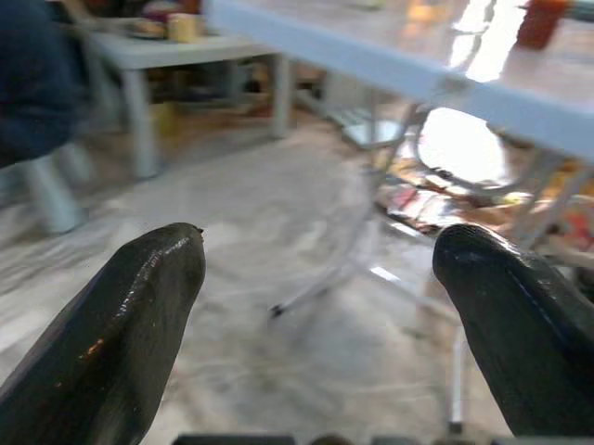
(1) Is point <239, 419> more distant from the camera than 1 m? Answer yes or no.
Solution: no
(2) Is point <177, 260> at less than 0.04 m from the camera? Answer yes or no.
Solution: no
(3) Is the camera more than 0.3 m away from point <380, 427>? Answer yes or no.
Solution: yes
(4) Tell me whether point <324, 401> is closer to the camera than point <484, 354>. Answer yes or no.
Solution: no
